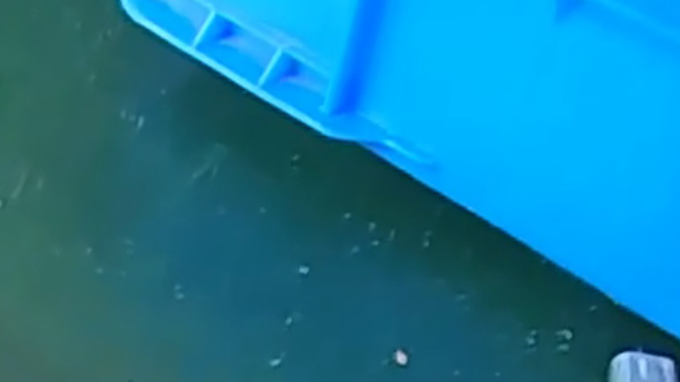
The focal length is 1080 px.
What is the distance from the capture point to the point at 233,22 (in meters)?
0.350

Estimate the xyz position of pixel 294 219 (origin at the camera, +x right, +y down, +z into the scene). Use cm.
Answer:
(-1.5, 1.0, 35.5)

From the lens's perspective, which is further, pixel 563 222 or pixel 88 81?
pixel 88 81

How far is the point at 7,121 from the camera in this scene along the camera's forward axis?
377 mm

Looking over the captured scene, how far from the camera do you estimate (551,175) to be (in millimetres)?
316

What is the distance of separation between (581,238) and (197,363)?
120 mm

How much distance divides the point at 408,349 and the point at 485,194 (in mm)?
53

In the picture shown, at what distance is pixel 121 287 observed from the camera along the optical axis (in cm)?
33.4

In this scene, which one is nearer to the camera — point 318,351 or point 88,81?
point 318,351

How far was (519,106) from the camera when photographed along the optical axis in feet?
1.024

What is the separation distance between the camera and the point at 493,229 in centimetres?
33.9

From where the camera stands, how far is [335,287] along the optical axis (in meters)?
0.340

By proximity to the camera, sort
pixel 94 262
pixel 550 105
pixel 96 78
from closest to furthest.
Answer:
1. pixel 550 105
2. pixel 94 262
3. pixel 96 78

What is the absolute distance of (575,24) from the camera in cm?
26.9

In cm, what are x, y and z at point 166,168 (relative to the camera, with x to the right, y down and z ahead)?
(-6.0, -0.8, 36.7)

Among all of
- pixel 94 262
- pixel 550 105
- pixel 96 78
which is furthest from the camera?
pixel 96 78

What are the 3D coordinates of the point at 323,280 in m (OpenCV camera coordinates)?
(-0.005, 0.028, 0.341)

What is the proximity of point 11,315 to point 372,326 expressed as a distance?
111 millimetres

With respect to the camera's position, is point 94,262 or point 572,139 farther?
point 94,262

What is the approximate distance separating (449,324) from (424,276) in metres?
0.020

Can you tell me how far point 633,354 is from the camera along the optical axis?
31.5cm

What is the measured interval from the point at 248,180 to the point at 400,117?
0.060m

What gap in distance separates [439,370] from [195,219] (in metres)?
0.094
